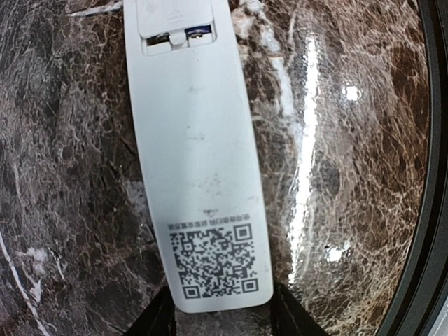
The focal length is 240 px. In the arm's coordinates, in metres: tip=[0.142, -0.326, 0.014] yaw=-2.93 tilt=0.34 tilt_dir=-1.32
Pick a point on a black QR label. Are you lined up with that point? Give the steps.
Black QR label: pixel (215, 258)
Going straight down, the gripper lands at: (223, 292)
Gap right in the picture ≈ -0.002 m
Gap up in the picture ≈ 0.028 m
Picture right, in the arm's axes = (cos(yaw), sin(yaw)) = (cos(-2.93), sin(-2.93)) = (-0.978, -0.210)
Picture up, in the arm's axes = (-sin(yaw), cos(yaw)) = (0.210, -0.978)
Move = gap right * picture right + gap up * picture up = -0.002 * (-0.978, -0.210) + 0.028 * (0.210, -0.978) = (0.008, -0.027) m
New position = tip + move = (0.142, -0.326) + (0.008, -0.027) = (0.150, -0.353) m
Length of the move = sqrt(0.008^2 + (-0.027)^2) = 0.028 m
Lined up (within 0.02 m)? 0.028 >= 0.02, so no
